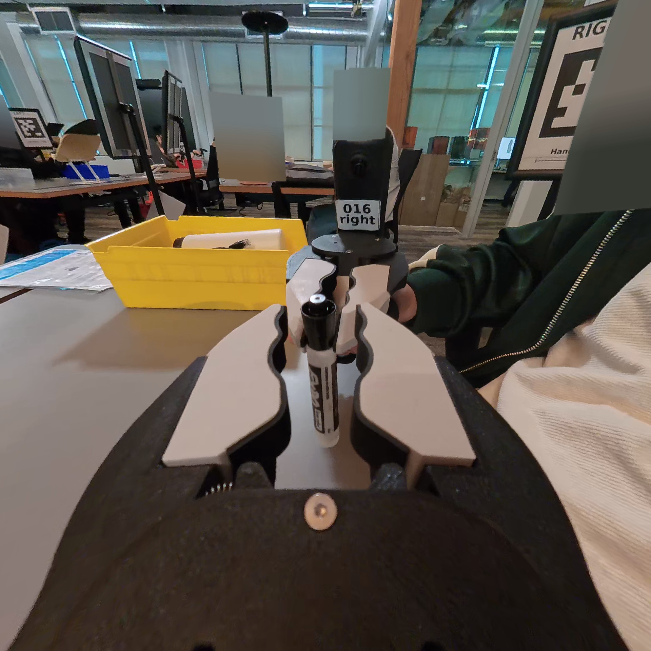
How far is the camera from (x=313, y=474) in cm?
21.6

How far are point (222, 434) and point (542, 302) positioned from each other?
32.3 cm

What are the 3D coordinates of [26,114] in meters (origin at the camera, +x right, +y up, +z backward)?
(-2.636, 1.864, -2.412)

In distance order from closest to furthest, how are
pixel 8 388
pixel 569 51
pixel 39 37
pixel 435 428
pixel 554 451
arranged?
1. pixel 435 428
2. pixel 554 451
3. pixel 8 388
4. pixel 569 51
5. pixel 39 37

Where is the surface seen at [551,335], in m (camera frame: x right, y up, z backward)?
(0.214, -0.010, -0.259)

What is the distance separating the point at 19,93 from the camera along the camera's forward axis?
4954mm

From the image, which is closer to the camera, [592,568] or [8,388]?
[592,568]

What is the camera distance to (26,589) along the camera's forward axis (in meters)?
0.156

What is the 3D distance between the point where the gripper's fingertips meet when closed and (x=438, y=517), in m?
0.107

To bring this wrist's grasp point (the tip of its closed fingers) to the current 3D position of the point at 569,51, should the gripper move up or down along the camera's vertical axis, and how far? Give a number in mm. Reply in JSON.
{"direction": "up", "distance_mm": 577}

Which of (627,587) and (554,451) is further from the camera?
(554,451)

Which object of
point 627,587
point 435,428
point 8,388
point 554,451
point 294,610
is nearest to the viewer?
point 294,610

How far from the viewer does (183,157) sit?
3.739m

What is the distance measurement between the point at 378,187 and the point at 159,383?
293 mm

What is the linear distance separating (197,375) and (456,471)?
75 mm

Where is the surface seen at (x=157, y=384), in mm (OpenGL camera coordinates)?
(-182, -64, -296)

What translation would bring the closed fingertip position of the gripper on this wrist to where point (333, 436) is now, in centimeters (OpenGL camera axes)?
(0.7, -8.5, -4.2)

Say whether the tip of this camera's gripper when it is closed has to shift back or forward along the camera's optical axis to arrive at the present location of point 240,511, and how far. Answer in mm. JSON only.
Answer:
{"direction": "back", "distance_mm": 94}

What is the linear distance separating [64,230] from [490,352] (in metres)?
4.871

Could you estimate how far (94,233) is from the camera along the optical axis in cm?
340.1

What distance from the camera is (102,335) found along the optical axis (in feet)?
1.216

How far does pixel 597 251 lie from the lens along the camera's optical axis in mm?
243

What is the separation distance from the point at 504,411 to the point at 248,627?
0.263 metres

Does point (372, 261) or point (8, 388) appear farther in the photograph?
point (8, 388)

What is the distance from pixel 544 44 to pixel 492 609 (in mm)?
985

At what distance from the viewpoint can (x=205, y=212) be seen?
382.8 cm

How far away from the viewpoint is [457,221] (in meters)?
4.055
